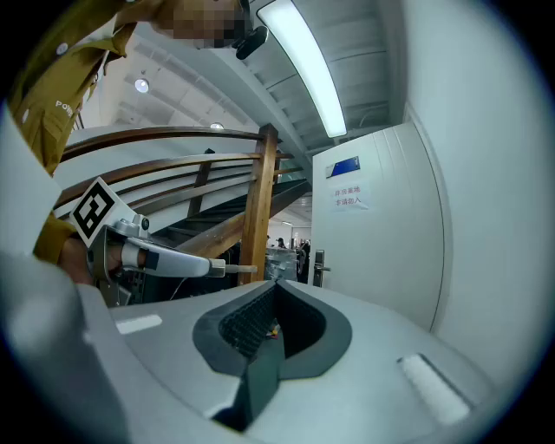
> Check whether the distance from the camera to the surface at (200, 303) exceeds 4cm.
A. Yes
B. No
A. Yes
